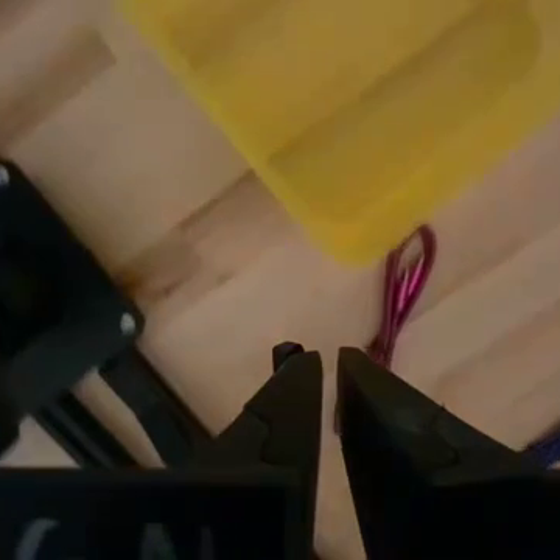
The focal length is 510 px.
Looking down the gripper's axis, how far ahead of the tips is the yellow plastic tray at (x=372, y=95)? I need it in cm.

around 22.2cm

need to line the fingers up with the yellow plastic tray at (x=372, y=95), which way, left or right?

right

